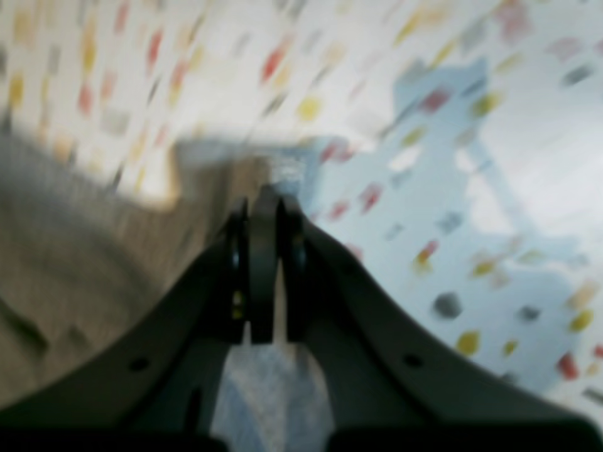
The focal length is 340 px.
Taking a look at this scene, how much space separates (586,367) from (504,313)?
0.051 metres

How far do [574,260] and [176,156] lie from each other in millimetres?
216

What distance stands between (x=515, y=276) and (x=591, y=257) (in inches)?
1.49

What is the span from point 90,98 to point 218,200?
0.099 meters

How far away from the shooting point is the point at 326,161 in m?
0.188

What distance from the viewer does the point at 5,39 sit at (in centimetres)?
18.2

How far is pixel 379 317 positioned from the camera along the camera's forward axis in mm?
68

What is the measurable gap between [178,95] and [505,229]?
0.190 m

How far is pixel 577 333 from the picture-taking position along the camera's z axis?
0.192 metres

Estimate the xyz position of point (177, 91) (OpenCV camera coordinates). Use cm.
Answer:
(-6.9, -7.4, 18.5)

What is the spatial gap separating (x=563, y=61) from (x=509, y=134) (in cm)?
4.3

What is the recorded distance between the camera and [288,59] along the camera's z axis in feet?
0.603

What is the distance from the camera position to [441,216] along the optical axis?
0.190 metres

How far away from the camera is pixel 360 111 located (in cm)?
18.5

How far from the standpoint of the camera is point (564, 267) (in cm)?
19.0

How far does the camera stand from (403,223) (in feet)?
0.626

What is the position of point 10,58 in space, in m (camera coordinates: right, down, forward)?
(-0.168, -0.097, 0.183)

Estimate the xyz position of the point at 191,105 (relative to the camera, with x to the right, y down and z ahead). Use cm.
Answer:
(-6.1, -6.6, 18.5)
